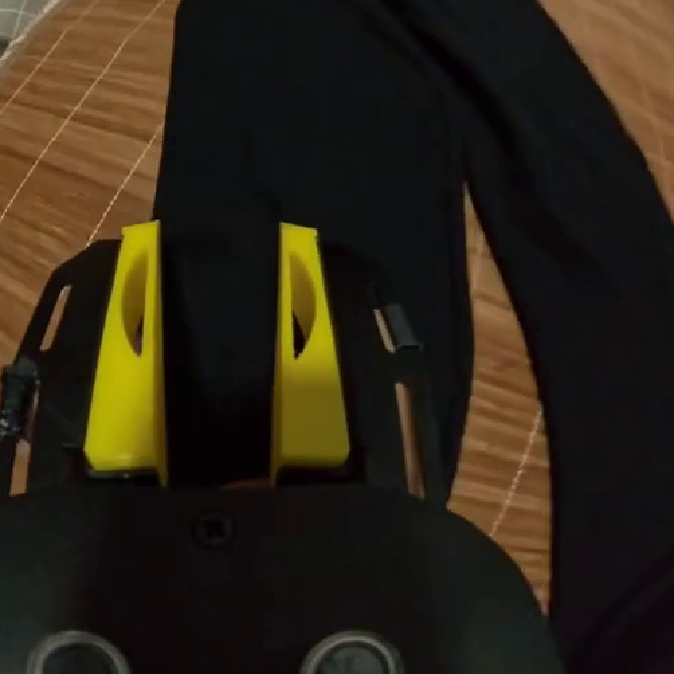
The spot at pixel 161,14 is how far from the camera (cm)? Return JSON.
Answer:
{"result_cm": 23.3}
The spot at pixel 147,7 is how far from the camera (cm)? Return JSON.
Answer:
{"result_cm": 23.1}
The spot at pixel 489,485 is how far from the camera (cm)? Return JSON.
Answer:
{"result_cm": 22.3}
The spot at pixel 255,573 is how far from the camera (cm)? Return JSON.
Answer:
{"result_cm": 4.9}
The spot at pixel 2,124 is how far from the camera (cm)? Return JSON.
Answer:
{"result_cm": 19.4}
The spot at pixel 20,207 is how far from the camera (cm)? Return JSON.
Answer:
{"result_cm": 19.3}
